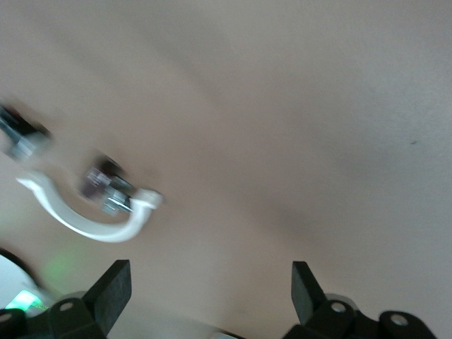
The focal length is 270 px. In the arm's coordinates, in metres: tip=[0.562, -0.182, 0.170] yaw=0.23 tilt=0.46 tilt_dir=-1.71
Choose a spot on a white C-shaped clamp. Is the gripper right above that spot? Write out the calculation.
White C-shaped clamp: at (146, 200)
Where the gripper would land: (244, 151)
Error right in the image ~ -0.127 m
Error up in the image ~ -0.072 m
Image right, in the arm's axes = (cos(yaw), sin(yaw)) = (cos(0.23), sin(0.23)) = (0.974, 0.228)
Image up, in the arm's axes = (-sin(yaw), cos(yaw)) = (-0.228, 0.974)
Move = error right * image right + error up * image up = -0.127 * (0.974, 0.228) + (-0.072) * (-0.228, 0.974) = (-0.107, -0.099) m
Target = tip + move = (0.562, -0.182) + (-0.107, -0.099) = (0.455, -0.281) m
Length of the move = sqrt((-0.107)**2 + (-0.099)**2) = 0.146 m
Lined up (within 0.02 m)? 0.146 >= 0.02, so no
